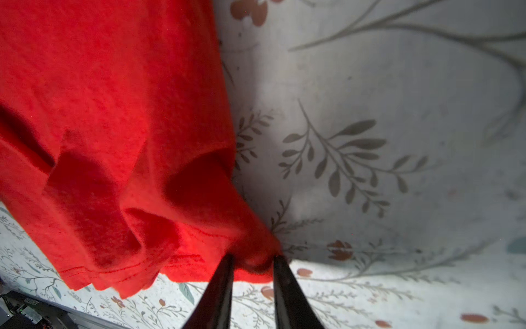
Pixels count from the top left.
fingertip-to-cloth @ [117, 147] displacement (centimetres): left 6.8, then up 5.1, then forward 2.5
